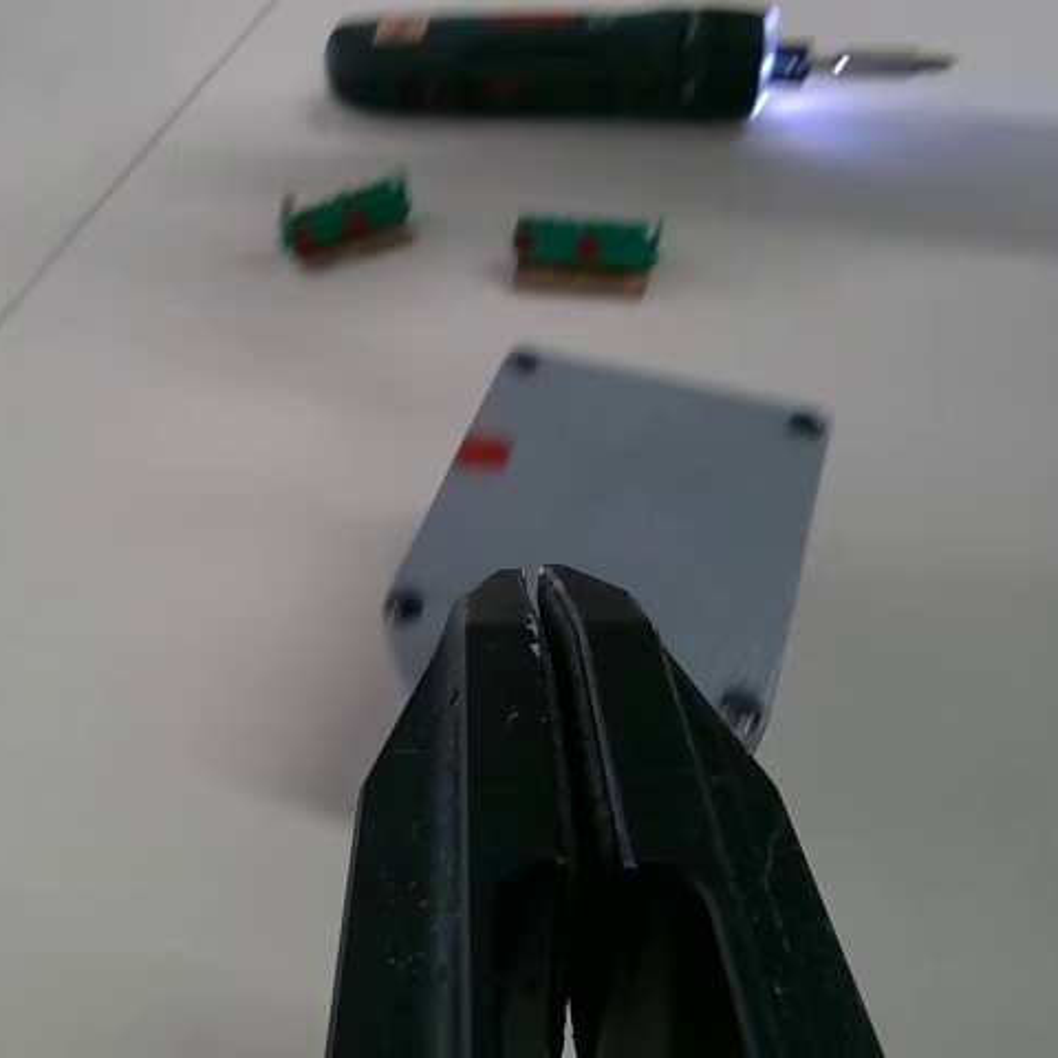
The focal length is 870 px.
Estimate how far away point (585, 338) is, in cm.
28.4
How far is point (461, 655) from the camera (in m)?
0.073
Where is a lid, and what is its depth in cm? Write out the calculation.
Pixel: (660, 519)
Endpoints: (428, 512), (799, 587)
Apparent size = √((799 - 428)² + (587 - 512)²) = 379 px
Real size ≈ 7.1 cm
Distance = focal length · real size / apparent size = 870 · 7.1 / 379 = 16.3 cm
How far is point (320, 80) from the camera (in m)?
0.394
